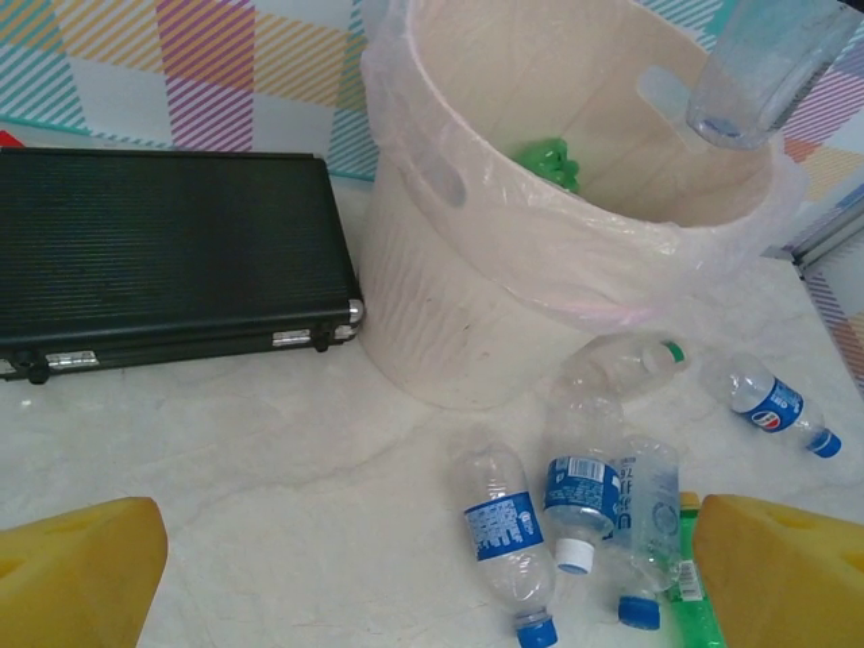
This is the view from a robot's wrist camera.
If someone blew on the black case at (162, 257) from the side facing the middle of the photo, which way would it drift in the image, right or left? Left
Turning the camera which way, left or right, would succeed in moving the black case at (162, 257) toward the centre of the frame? Left
